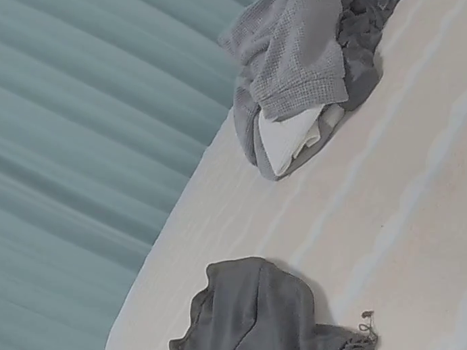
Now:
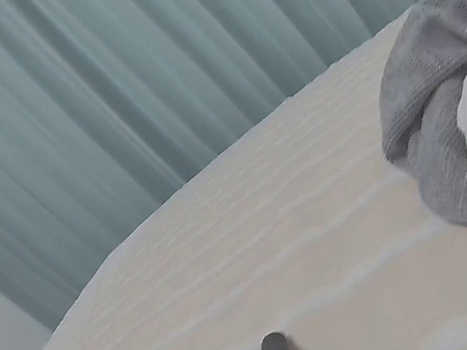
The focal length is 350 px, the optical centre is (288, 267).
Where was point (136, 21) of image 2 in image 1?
[62, 128]
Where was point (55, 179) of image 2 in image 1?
[38, 284]
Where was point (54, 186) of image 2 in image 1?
[40, 290]
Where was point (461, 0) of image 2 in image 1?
[246, 75]
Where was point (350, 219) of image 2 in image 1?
[243, 203]
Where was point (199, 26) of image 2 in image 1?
[114, 115]
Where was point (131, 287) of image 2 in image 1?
[139, 326]
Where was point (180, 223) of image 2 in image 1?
[158, 268]
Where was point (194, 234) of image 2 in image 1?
[170, 266]
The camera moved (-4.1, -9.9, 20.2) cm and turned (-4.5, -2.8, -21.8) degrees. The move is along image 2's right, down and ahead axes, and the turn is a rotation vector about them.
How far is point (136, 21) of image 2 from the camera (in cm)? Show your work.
In image 1: (62, 128)
Lens distortion: too large to triangulate
Estimated depth ~ 111.4 cm
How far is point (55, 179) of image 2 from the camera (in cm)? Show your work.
In image 1: (38, 284)
Lens distortion: too large to triangulate
Estimated depth ~ 151.6 cm
